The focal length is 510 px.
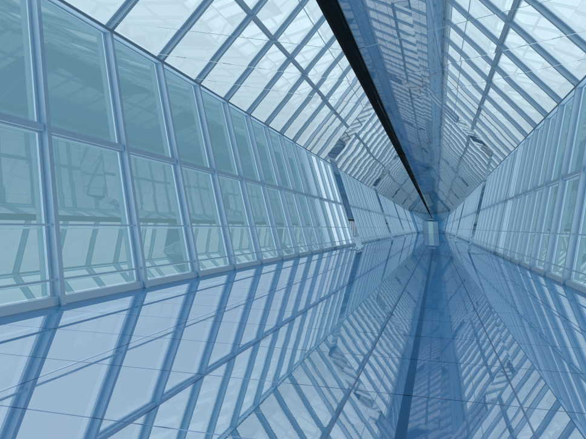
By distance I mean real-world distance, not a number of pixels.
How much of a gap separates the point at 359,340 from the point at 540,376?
1.59m

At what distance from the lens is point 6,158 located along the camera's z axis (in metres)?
45.7

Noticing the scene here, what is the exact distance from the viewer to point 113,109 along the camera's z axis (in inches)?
359

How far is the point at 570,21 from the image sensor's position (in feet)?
25.4

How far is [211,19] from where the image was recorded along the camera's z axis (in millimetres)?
7223

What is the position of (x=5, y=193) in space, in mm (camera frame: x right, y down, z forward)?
(-24605, -2234, 45437)

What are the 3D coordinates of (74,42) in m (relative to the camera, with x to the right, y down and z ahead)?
(-20.30, -15.79, 45.16)

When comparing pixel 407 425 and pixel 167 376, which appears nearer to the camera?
pixel 407 425

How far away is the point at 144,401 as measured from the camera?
3465mm

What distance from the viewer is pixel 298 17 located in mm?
6398

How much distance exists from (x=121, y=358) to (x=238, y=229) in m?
27.2

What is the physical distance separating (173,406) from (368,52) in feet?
19.1

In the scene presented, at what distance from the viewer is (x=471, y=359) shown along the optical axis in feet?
15.3

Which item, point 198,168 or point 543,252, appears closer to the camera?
point 198,168

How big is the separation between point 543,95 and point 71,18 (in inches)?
1786

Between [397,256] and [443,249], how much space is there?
25.6 feet

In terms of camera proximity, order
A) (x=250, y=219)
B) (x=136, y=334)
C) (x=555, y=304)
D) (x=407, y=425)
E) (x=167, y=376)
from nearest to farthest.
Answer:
(x=407, y=425)
(x=167, y=376)
(x=136, y=334)
(x=555, y=304)
(x=250, y=219)

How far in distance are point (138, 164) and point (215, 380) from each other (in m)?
36.7

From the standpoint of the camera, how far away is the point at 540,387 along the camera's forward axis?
3959 millimetres

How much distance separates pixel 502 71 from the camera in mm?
10094

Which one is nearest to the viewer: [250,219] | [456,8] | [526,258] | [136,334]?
[136,334]

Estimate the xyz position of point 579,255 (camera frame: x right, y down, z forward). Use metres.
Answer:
(11.02, 1.27, 21.21)

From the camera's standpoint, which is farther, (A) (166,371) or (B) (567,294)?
(B) (567,294)
